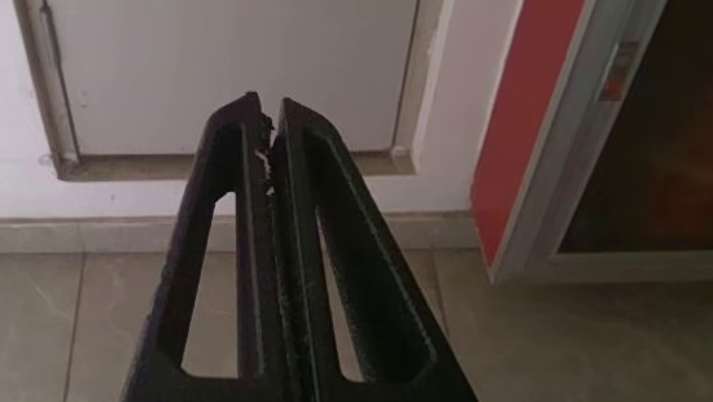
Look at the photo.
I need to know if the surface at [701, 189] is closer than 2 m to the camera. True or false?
True
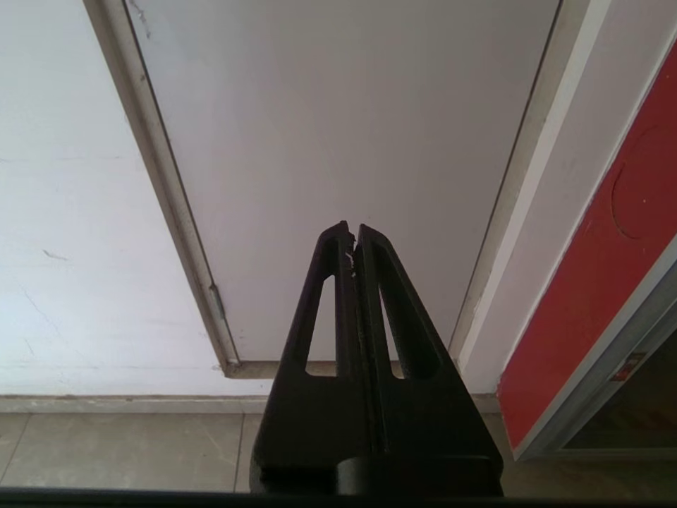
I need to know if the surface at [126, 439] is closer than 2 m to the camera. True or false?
True
